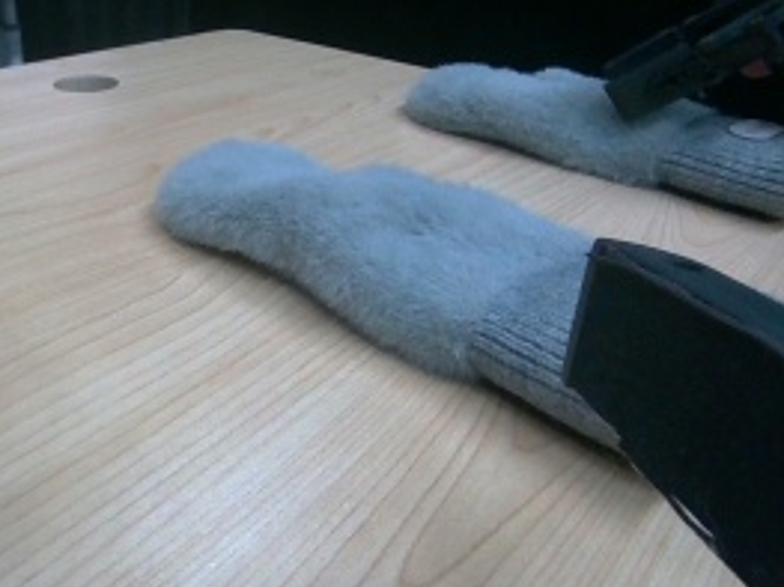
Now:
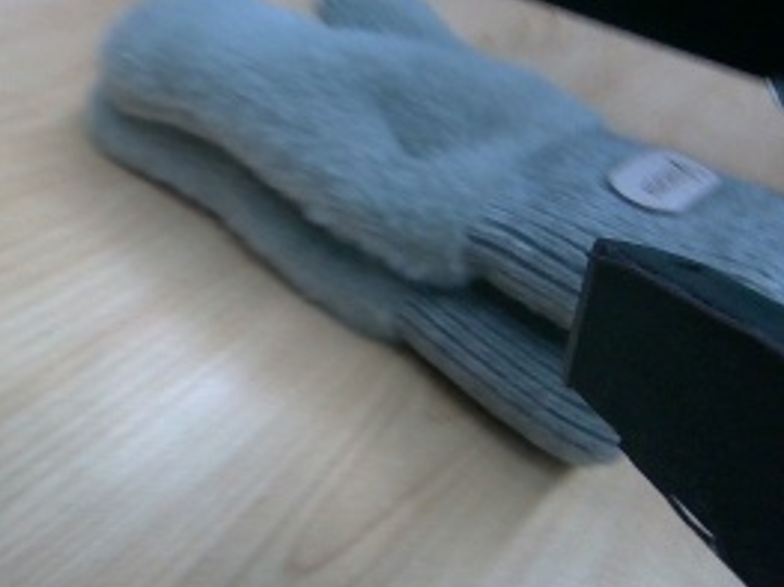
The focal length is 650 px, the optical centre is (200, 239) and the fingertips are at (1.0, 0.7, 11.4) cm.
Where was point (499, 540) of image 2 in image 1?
[611, 557]
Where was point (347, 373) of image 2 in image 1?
[431, 411]
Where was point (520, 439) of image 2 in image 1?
[617, 460]
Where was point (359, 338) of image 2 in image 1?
[437, 378]
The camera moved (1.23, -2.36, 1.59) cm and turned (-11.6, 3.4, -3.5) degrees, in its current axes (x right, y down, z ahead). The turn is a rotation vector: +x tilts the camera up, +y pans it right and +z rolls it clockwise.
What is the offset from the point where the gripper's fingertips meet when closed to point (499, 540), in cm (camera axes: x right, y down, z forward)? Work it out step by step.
Match in image 1: (611, 557)
Lens distortion: small
Without the rotation = (611, 557) rotated by (11.6, -3.4, 3.5) degrees = (517, 420)
Disparity in y = 420 - 540 = -120 px
Pixels from centre = 420 - 239 = 181 px
Depth = (focal length · move down - pixels from centre · move ahead) / disparity = (650 · (-2.36) - 181 · 1.59) / (-120) = (-1534 - 287.79) / (-120) = -1821.79 / (-120) = 15.2 cm
Right of the camera = (x - centre x) · depth / focal length = (499 - 200) · 15.2 / 650 = 7.0 cm
Down from the camera = (y - centre y) · depth / focal length = (540 - 239) · 15.2 / 650 = 7.0 cm
From the fingertips = (right, down, depth) - fingertips = (7.0, 7.0, 15.2) - (1.0, 0.7, 11.4) = (6.0, 6.3, 3.8) cm
Is that point where the fingertips would close? no
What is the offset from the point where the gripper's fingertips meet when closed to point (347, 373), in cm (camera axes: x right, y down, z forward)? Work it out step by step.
Match in image 1: (431, 411)
Lens distortion: small
Without the rotation = (431, 411) rotated by (11.6, -3.4, 3.5) degrees = (375, 286)
Disparity in y = 286 - 373 = -87 px
Pixels from centre = 286 - 239 = 47 px
Depth = (focal length · move down - pixels from centre · move ahead) / disparity = (650 · (-2.36) - 47 · 1.59) / (-87) = (-1534 - 74.73) / (-87) = -1608.73 / (-87) = 18.5 cm
Right of the camera = (x - centre x) · depth / focal length = (347 - 200) · 18.5 / 650 = 4.2 cm
Down from the camera = (y - centre y) · depth / focal length = (373 - 239) · 18.5 / 650 = 3.8 cm
From the fingertips = (right, down, depth) - fingertips = (4.2, 3.8, 18.5) - (1.0, 0.7, 11.4) = (3.2, 3.1, 7.1) cm
Is that point where the fingertips would close? no
